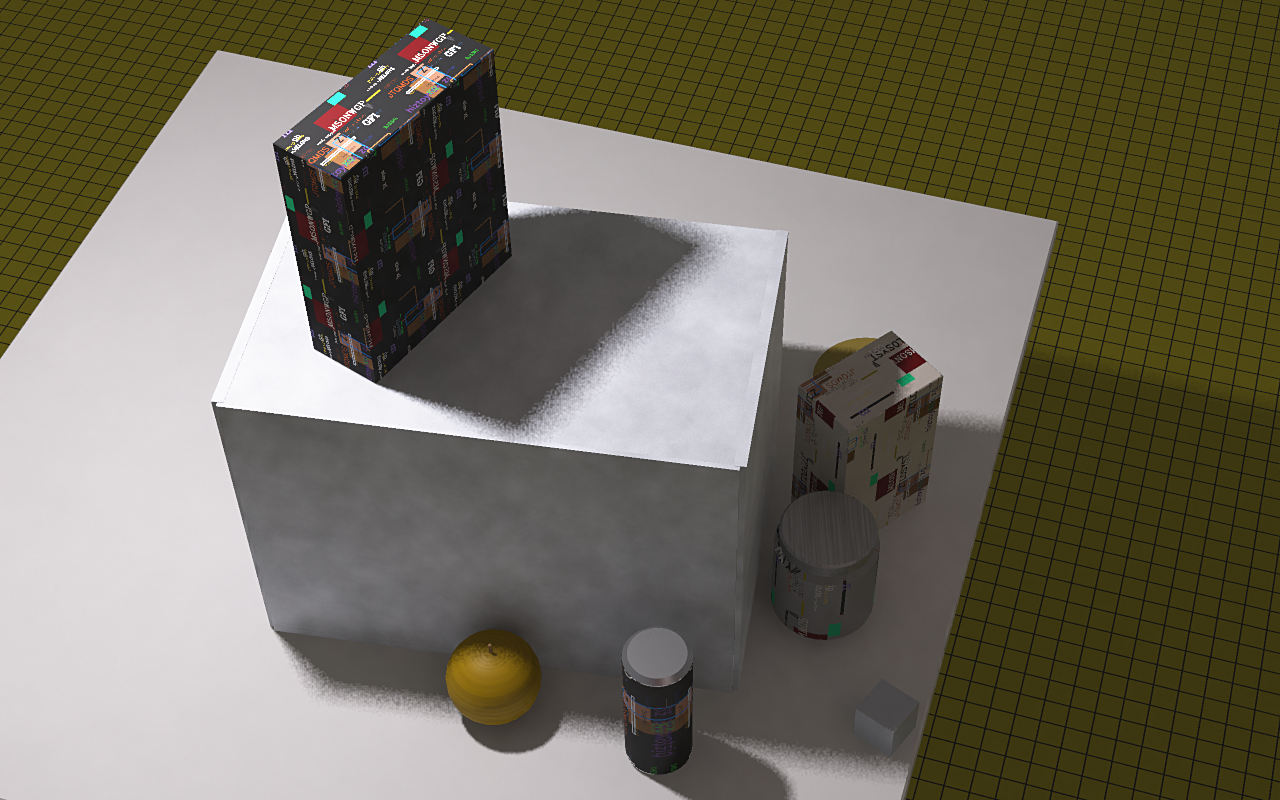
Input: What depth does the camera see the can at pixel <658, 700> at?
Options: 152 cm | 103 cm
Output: 152 cm
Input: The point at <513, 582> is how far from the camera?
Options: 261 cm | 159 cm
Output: 159 cm
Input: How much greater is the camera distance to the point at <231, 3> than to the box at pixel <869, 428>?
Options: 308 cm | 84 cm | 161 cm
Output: 161 cm
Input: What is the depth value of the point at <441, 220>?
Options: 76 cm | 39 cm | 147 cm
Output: 147 cm
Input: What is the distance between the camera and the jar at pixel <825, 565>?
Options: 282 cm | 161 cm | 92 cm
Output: 161 cm
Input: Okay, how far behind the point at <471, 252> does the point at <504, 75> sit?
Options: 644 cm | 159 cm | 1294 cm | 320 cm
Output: 159 cm
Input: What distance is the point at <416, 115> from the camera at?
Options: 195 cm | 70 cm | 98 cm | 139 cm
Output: 139 cm
